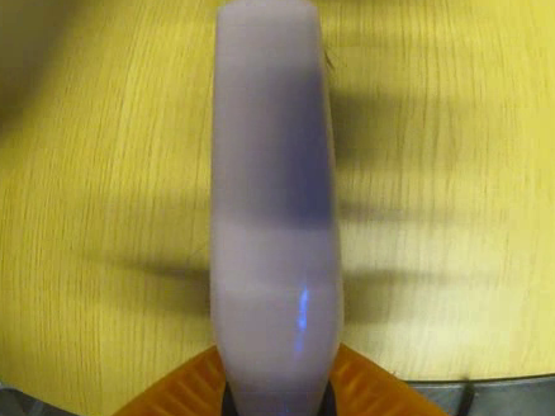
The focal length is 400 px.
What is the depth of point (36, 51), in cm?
21.8
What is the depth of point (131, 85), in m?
0.20
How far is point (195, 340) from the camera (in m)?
0.19
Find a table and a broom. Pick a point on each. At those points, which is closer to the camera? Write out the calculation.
Table: pixel (532, 103), depth ~ 16.5 cm
Broom: pixel (275, 204), depth ~ 9.9 cm
Comparison: 9.9 < 16.5
Closer: broom
